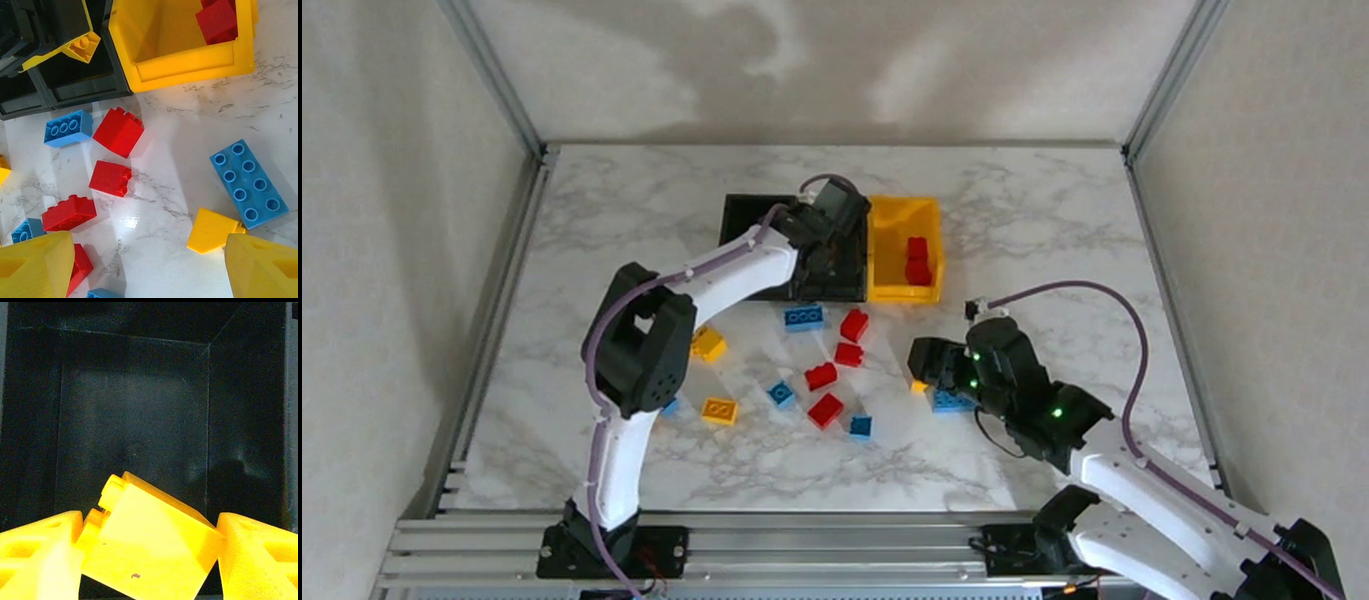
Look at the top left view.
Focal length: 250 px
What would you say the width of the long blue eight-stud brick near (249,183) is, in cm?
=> 3.1
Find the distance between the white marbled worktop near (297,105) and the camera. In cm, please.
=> 20.2
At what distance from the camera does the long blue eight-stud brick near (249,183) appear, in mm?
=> 183
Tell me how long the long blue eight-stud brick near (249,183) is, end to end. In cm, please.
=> 6.2
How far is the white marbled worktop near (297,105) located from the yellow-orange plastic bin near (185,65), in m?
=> 0.101
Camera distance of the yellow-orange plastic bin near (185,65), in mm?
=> 223
